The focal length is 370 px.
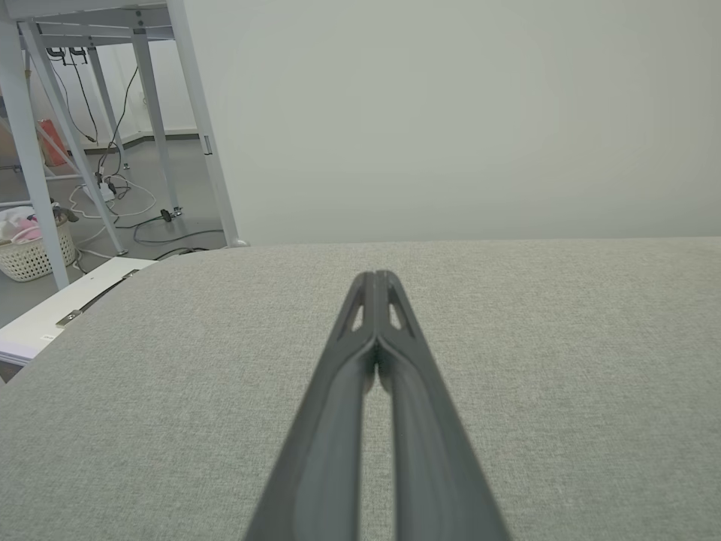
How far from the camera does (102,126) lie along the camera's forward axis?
2.306m

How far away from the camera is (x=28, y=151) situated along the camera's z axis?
0.841 metres

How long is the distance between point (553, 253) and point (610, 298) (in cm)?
10.1

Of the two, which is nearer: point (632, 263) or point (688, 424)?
point (688, 424)

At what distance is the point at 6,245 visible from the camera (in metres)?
1.103

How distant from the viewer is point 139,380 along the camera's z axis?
0.293m

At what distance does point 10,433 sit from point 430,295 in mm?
352

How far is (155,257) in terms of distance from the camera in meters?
1.286

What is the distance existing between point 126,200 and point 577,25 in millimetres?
1979

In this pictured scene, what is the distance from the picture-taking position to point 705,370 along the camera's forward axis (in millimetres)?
256

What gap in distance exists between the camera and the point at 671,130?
56.1 centimetres

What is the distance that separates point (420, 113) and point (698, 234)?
0.556 meters

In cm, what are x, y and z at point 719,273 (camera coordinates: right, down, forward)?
(37.3, 0.3, 36.7)

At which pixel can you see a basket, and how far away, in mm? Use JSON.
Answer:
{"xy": [28, 249], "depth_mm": 1121}

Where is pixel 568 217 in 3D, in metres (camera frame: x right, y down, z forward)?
(0.376, -0.097, 0.657)

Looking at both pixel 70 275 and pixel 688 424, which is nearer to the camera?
pixel 688 424

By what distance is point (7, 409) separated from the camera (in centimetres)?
28.2

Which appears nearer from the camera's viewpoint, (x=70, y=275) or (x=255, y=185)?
(x=255, y=185)
